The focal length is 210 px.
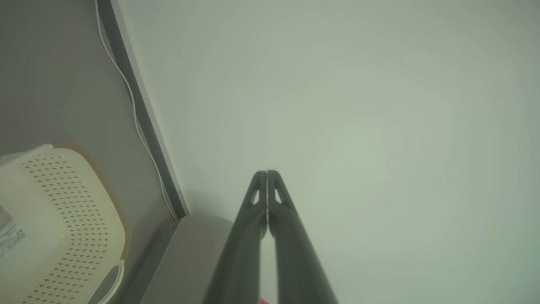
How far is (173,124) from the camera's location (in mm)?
756

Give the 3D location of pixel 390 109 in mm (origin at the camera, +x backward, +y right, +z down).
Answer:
(-674, 397, -167)

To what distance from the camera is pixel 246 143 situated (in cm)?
77.7

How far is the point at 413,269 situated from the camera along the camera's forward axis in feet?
3.424

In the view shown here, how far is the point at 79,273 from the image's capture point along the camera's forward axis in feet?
1.342

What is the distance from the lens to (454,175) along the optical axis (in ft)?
2.486

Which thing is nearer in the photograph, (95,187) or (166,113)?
(95,187)

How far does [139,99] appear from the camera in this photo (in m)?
0.702

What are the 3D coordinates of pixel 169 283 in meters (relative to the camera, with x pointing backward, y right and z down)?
(-0.582, -0.293, 0.359)

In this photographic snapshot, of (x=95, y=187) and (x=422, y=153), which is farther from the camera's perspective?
(x=422, y=153)

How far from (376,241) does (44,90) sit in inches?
50.01

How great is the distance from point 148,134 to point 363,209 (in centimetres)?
92.5

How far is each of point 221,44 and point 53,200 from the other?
1.887 feet

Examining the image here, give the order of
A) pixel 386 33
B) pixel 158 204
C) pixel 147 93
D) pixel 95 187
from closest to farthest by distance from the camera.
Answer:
pixel 95 187
pixel 386 33
pixel 147 93
pixel 158 204

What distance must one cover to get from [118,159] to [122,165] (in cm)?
2.4

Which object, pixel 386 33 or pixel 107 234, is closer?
pixel 107 234

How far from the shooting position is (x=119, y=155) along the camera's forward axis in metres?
0.646

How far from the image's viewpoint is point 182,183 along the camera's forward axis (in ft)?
2.933

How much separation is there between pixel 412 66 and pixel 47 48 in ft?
3.130

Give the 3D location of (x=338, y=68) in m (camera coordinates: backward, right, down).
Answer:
(-0.626, 0.208, -0.280)

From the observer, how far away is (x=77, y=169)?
386mm

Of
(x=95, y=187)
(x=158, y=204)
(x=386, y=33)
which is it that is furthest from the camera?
(x=158, y=204)

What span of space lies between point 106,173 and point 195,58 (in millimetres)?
439
